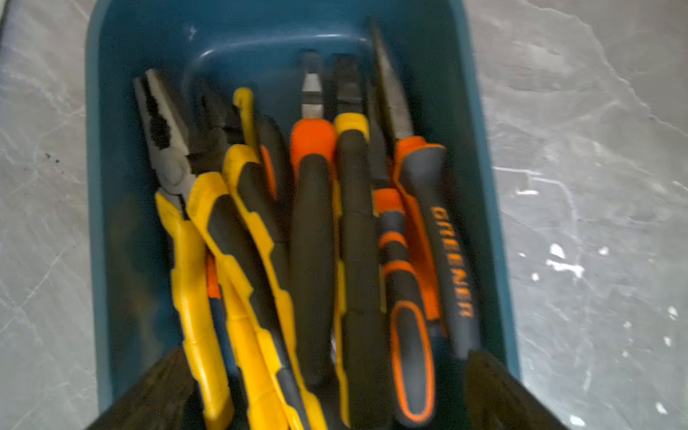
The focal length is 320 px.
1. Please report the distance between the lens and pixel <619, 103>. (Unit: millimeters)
Approx. 217 millimeters
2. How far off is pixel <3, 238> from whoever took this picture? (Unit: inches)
Approx. 6.8 inches
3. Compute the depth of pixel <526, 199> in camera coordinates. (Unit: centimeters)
Approx. 21.0 centimeters
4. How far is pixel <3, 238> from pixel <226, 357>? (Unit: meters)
Approx. 0.147 meters
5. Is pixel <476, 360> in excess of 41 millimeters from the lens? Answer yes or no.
Yes
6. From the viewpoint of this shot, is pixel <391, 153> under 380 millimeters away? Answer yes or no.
Yes
